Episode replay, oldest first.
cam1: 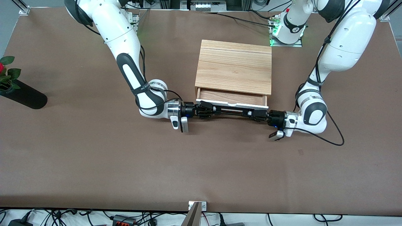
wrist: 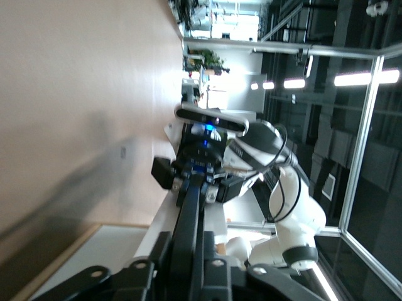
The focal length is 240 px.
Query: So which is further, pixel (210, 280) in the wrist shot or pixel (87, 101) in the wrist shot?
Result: It would be pixel (87, 101) in the wrist shot.
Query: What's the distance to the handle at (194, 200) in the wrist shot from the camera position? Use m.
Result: Maybe 0.197 m.
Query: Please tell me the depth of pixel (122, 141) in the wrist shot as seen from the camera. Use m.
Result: 0.509 m, roughly.
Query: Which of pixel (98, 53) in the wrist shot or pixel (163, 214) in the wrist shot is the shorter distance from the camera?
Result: Pixel (163, 214) in the wrist shot is closer.
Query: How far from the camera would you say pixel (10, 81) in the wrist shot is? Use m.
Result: 0.207 m.
